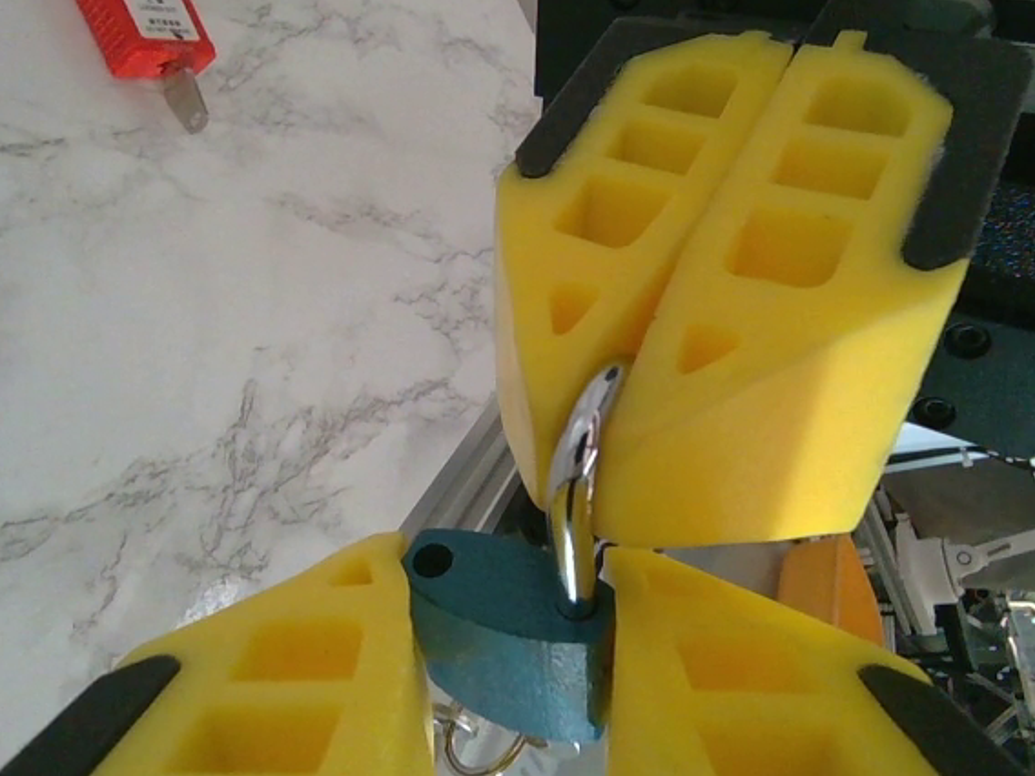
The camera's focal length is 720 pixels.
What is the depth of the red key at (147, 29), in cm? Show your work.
Physical size ~ 4.3 cm
Endpoints: (100, 53), (194, 6)
Size in pixels = sqrt((194 - 100)**2 + (53 - 6)**2) = 105 px
Depth = focal length * physical size / size in pixels = 720 * 4.3 / 105 = 29.5 cm
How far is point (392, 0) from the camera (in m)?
0.449
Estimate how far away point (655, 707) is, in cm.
6.1
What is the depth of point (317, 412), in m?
0.318
